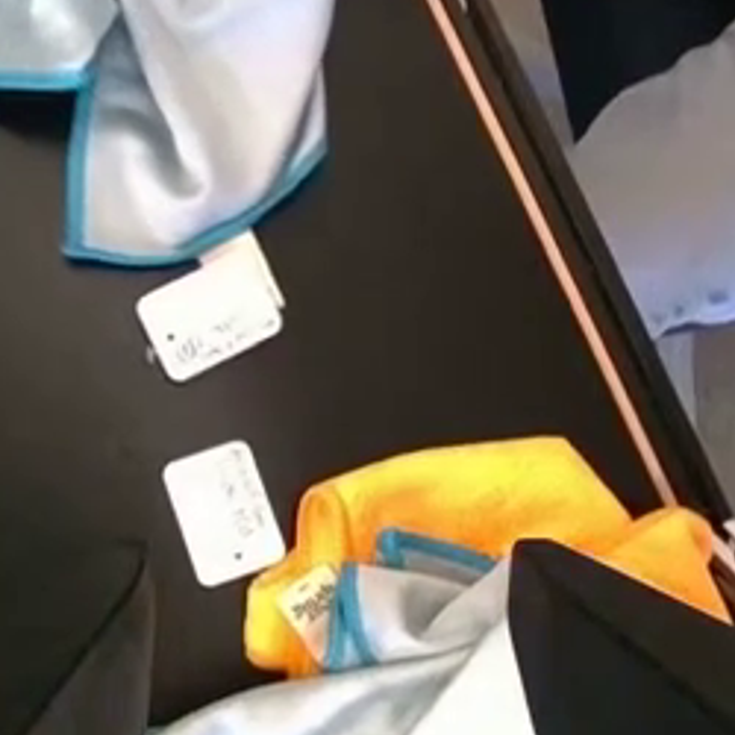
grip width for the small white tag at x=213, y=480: 3.5 centimeters
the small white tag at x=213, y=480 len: 5.0 centimeters
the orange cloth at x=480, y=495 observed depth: 36.6 centimeters
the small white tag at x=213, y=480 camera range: 37.1 centimeters
